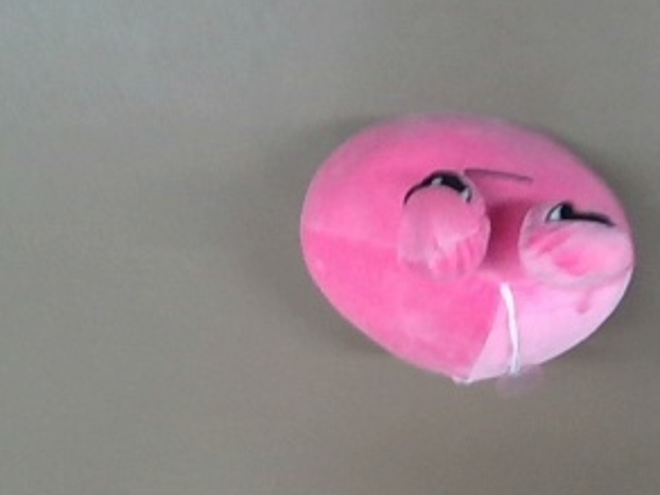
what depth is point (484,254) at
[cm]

40.4 cm

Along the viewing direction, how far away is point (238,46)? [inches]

22.1 in

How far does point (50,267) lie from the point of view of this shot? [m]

0.596 m

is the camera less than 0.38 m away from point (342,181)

No

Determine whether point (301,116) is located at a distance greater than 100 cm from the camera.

No

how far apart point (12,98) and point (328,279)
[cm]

24.3 cm

